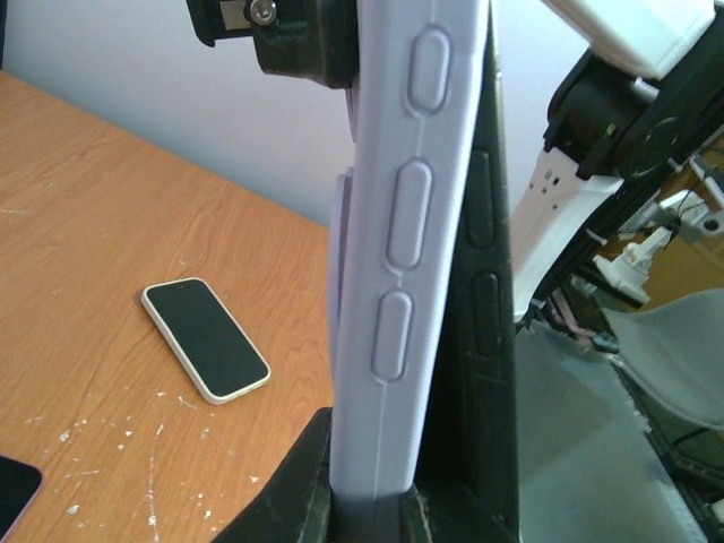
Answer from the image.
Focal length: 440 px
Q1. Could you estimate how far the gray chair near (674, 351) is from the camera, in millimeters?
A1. Approximately 1242 millimeters

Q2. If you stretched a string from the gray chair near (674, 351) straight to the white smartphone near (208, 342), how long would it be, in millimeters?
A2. Approximately 1324 millimeters

